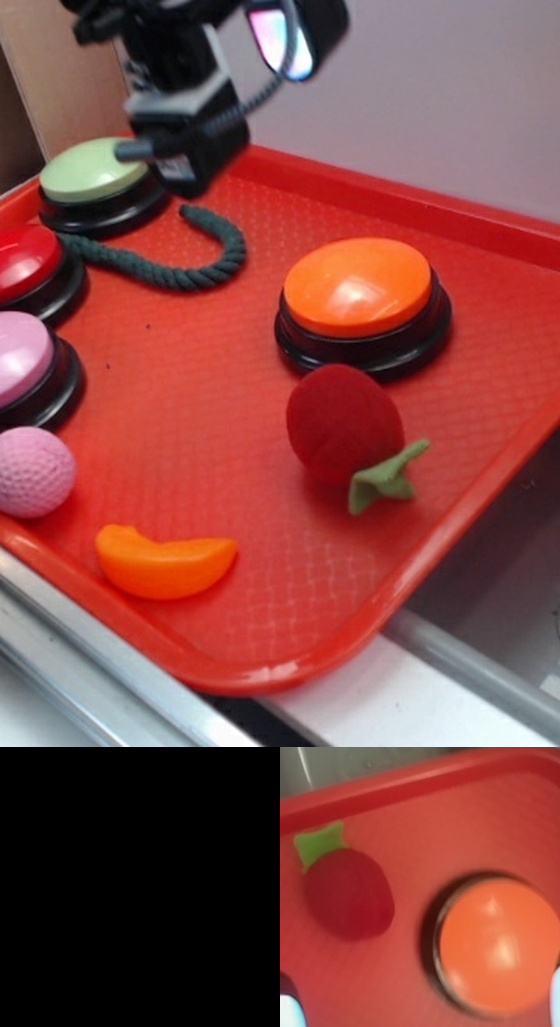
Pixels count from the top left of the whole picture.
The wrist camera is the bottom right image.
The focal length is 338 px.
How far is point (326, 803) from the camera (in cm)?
20.2
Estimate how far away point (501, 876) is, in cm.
22.1
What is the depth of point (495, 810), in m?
0.227
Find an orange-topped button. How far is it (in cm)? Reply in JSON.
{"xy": [499, 943], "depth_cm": 17.8}
